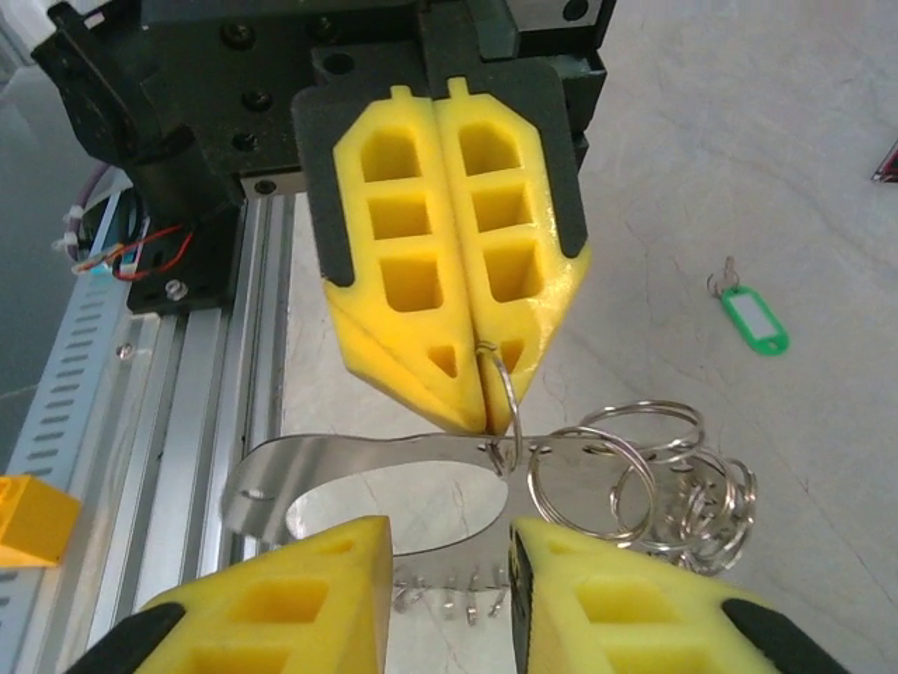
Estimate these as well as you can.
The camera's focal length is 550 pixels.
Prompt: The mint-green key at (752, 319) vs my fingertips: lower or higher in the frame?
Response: higher

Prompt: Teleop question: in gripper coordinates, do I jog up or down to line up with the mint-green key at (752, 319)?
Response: down

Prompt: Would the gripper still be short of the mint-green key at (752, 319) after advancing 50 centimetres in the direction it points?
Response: no

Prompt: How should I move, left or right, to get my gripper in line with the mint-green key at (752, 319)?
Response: right

